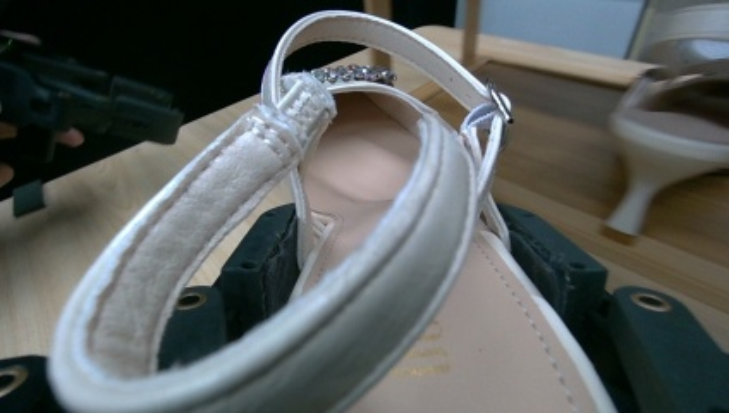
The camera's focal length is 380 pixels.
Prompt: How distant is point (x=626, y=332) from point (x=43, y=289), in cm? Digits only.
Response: 29

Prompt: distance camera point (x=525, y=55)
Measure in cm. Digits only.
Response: 42

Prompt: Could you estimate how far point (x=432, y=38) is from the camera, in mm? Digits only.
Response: 512

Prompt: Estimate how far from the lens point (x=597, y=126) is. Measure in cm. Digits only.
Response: 30

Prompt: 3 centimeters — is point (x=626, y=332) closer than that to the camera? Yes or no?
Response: No

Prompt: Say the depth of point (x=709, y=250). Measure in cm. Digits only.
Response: 20

